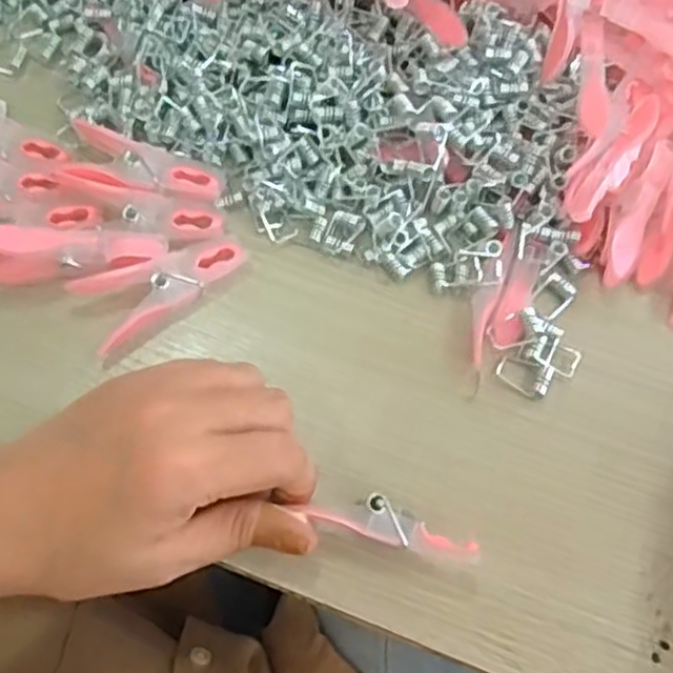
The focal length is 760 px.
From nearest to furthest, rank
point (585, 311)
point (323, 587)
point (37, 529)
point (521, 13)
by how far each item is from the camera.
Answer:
1. point (37, 529)
2. point (323, 587)
3. point (585, 311)
4. point (521, 13)

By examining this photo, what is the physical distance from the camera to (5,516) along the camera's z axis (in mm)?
244

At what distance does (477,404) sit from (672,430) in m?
0.082

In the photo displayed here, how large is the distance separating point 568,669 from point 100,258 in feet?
0.804

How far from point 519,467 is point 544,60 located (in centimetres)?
19.8

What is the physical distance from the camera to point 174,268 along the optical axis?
325mm

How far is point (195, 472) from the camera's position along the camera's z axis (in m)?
0.244

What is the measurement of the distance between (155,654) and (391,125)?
0.919ft

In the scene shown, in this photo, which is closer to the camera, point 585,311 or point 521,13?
point 585,311

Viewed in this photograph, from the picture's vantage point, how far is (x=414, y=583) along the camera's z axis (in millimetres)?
294

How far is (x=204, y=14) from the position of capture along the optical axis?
0.375 meters

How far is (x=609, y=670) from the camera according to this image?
28.8 centimetres

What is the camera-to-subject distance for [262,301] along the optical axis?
1.104 ft

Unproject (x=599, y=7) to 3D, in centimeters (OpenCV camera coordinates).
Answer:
(13.0, -16.3, 37.9)

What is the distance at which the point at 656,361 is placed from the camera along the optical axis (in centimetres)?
34.6

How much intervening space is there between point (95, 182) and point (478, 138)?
180mm

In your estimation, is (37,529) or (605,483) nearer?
(37,529)

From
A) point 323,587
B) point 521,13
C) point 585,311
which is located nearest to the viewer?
point 323,587

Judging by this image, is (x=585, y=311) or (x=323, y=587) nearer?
(x=323, y=587)

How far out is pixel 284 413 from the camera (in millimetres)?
276

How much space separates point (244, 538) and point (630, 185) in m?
0.241

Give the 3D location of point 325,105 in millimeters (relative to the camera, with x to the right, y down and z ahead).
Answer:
(-5, -110, 359)

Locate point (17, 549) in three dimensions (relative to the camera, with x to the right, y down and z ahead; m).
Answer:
(-0.104, 0.069, 0.242)
